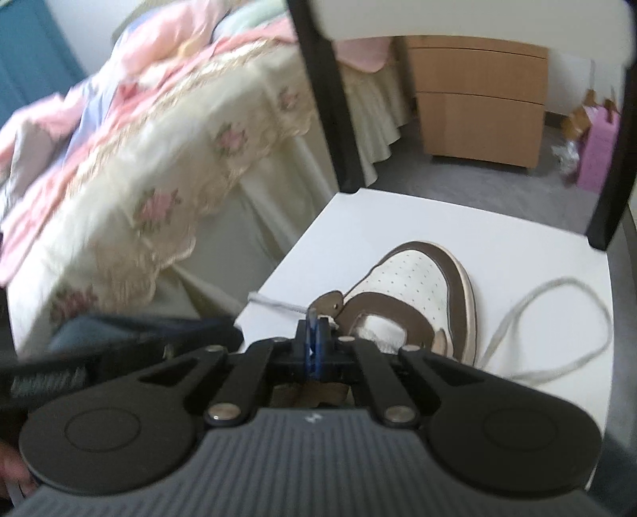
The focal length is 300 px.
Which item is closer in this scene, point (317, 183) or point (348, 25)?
point (348, 25)

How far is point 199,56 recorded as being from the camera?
0.545m

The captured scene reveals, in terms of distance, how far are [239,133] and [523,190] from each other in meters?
0.854

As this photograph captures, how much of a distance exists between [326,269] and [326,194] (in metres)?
0.304

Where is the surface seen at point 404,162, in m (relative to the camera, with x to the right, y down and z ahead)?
(0.333, -0.334, 0.997)

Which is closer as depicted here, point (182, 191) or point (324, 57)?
point (324, 57)

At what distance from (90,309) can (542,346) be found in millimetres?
453

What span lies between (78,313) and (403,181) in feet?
3.102

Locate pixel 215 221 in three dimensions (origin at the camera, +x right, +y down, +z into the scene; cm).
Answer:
(-13.8, -4.9, 40.9)

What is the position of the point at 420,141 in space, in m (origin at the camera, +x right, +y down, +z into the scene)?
(0.424, -0.446, 1.046)

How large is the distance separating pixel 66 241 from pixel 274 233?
1.049 ft

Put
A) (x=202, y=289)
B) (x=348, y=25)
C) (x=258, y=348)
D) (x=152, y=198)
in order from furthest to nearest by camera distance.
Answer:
(x=202, y=289)
(x=152, y=198)
(x=348, y=25)
(x=258, y=348)

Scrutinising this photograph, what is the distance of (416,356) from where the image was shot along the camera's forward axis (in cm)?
8.3

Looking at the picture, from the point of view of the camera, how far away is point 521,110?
61.4 centimetres

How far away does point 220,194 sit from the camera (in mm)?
406

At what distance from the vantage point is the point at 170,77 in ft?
2.002

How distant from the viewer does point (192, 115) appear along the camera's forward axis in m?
0.365

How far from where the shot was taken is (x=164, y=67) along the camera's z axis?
64.2 cm

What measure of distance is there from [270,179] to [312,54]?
257 mm

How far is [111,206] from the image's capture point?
0.288m

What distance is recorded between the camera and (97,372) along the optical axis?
0.081 m

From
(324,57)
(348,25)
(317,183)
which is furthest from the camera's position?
(317,183)

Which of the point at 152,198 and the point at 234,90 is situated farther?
the point at 234,90
